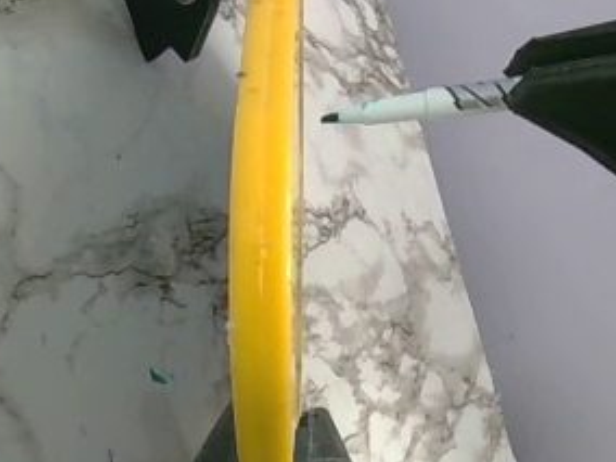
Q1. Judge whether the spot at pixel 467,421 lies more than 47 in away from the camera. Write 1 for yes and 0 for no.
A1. 0

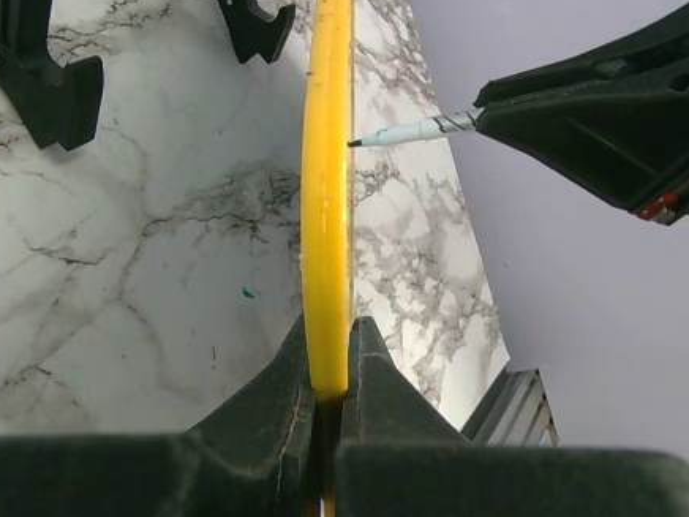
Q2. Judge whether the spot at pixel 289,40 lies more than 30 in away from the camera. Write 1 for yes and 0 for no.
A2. 0

